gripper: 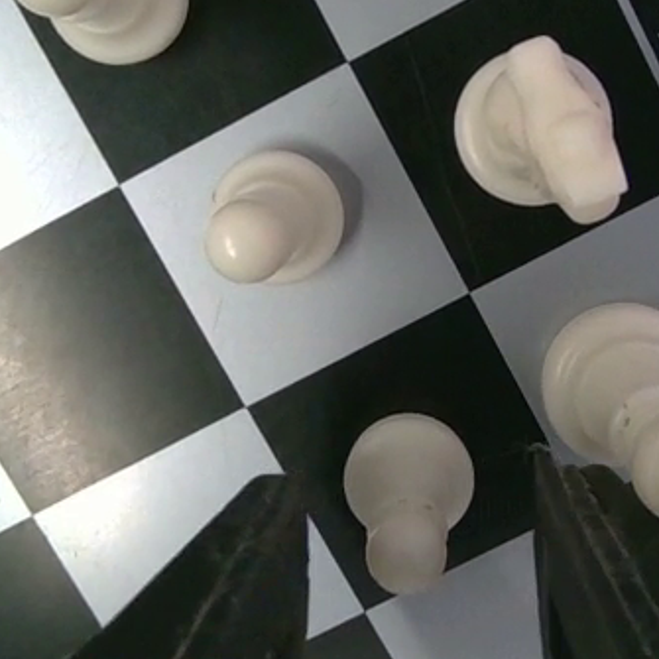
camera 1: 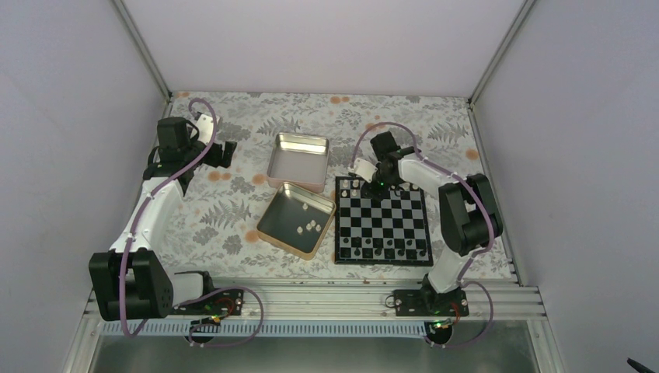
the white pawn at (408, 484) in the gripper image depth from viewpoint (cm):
10
